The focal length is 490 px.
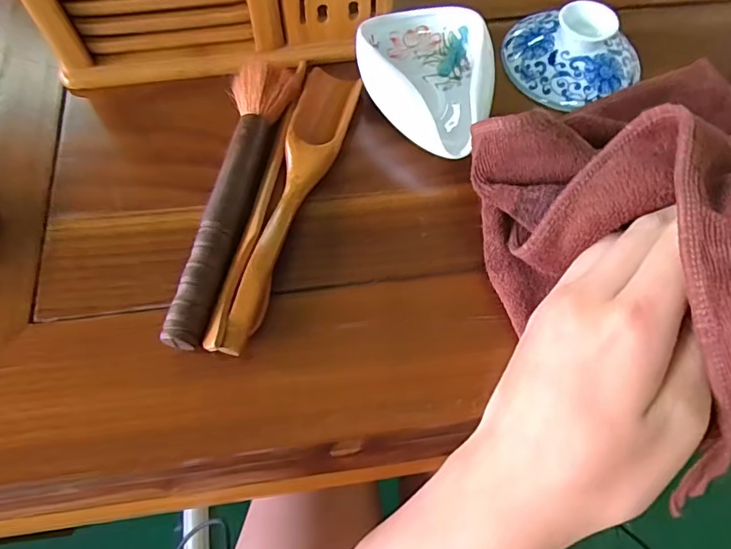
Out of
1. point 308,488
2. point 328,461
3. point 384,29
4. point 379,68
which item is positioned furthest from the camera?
point 308,488

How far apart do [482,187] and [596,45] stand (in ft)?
0.437

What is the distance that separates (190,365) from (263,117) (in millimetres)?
132

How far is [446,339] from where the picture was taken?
0.223 metres

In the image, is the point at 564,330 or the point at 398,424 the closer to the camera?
the point at 564,330

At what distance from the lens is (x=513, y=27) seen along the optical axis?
30.4cm

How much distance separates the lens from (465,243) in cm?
24.7

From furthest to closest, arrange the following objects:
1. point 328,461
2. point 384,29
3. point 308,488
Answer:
1. point 308,488
2. point 328,461
3. point 384,29

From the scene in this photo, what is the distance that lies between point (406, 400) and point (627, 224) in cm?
11.4

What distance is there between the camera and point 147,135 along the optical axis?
0.269 meters

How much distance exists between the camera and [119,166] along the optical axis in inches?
10.14

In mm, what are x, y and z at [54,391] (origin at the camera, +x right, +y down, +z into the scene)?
(-134, 50, 211)

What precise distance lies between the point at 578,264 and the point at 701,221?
4.5 cm

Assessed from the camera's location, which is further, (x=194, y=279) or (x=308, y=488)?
(x=308, y=488)

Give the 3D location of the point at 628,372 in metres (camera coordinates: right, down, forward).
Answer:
(0.085, 0.032, 0.158)

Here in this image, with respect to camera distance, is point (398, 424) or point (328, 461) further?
point (328, 461)

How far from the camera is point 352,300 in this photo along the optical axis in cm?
22.9

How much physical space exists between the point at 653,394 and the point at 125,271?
0.227 meters

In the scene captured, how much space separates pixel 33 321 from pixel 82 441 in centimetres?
5.9

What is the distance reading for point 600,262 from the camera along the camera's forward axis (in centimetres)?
18.7

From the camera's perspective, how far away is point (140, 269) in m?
0.240

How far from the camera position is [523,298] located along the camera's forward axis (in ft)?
0.720

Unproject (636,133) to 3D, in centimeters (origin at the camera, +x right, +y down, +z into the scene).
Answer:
(11.4, -5.9, 20.6)
